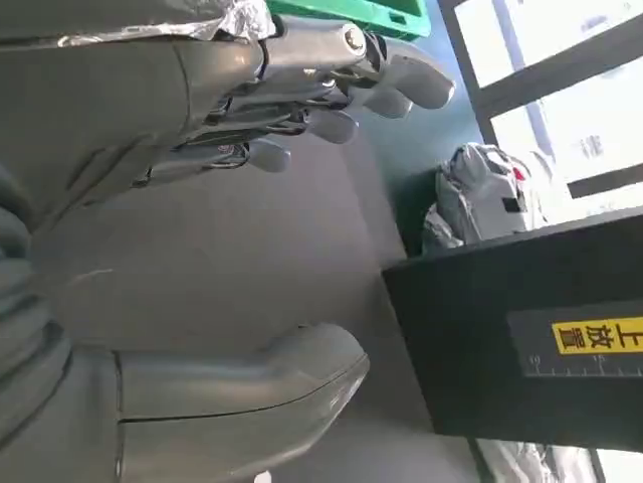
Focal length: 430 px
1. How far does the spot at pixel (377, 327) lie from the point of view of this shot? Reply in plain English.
Somewhere near 0.352 meters.
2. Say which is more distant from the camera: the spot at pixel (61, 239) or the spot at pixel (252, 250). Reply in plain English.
I think the spot at pixel (252, 250).
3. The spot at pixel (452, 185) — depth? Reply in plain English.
0.465 meters.
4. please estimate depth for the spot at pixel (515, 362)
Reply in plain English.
0.310 meters from the camera.
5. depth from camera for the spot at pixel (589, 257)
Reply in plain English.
About 0.263 meters from the camera.
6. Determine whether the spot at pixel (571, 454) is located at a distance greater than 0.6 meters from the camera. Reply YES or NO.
NO
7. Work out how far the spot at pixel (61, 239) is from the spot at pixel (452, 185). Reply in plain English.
Just about 0.378 meters.
